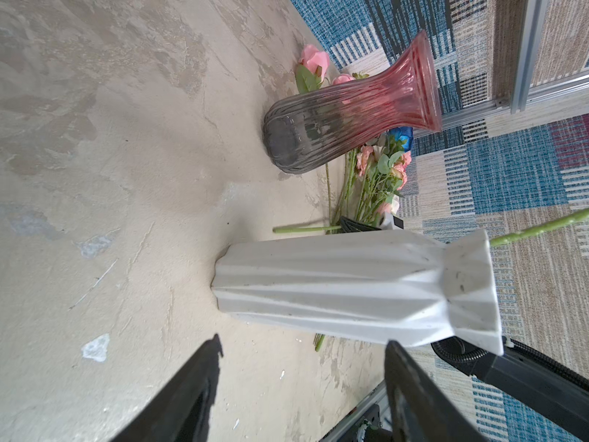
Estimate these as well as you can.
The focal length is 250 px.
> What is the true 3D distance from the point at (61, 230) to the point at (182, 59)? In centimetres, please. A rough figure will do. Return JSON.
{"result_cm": 19}
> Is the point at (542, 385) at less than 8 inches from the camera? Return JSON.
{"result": false}
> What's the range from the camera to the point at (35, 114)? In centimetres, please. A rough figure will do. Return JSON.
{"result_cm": 17}
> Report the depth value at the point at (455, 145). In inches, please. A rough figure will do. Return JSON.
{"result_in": 30}
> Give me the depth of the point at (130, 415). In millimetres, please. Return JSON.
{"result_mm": 201}
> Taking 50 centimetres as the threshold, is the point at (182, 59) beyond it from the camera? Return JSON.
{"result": false}
